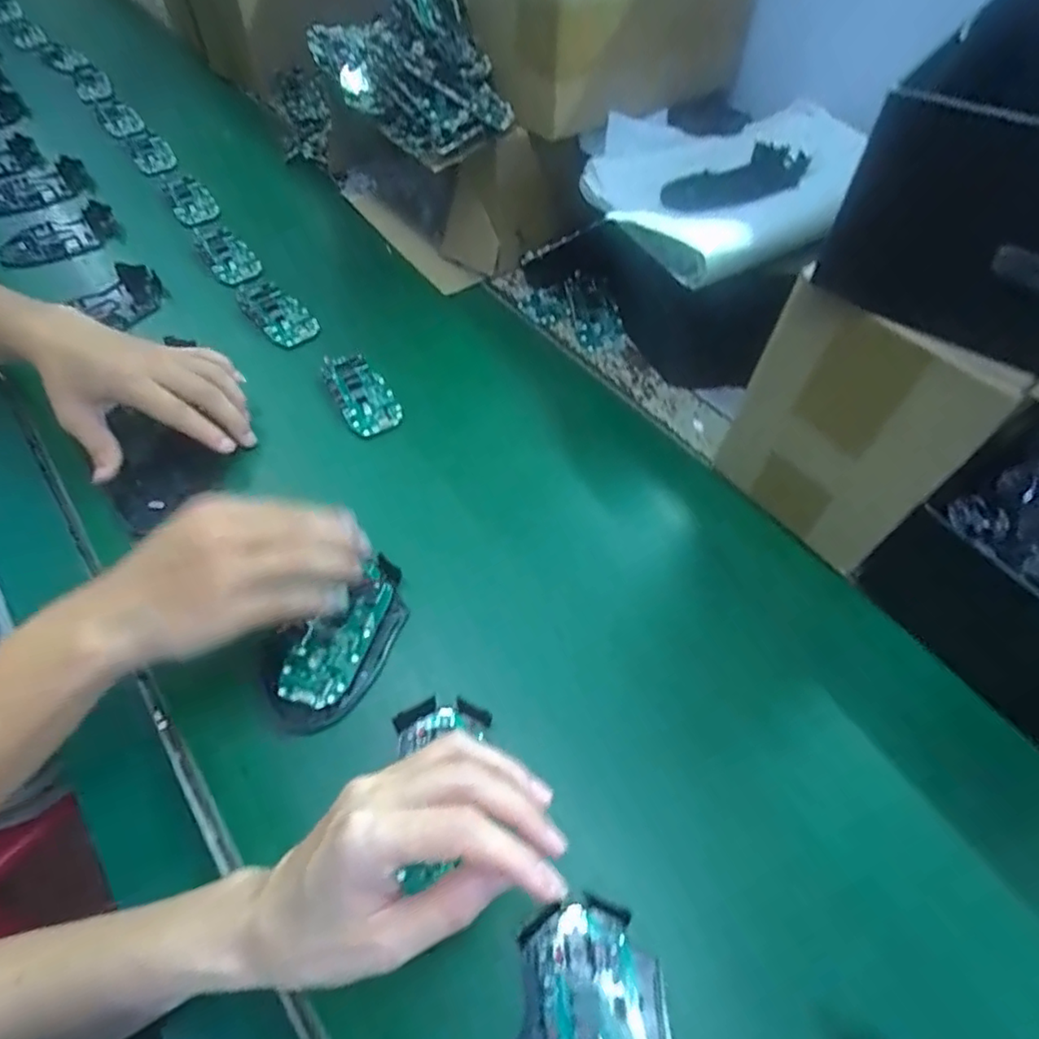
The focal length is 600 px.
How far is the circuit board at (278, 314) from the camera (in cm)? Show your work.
Edge pixels: (245, 284), (305, 344)
Actual size ≈ 8.0 cm
Size in pixels = √((305 − 245)² + (344 − 284)²) = 85 px
Depth = focal length × actual size ÷ size in pixels = 600 × 8.0 ÷ 85 = 56.5 cm
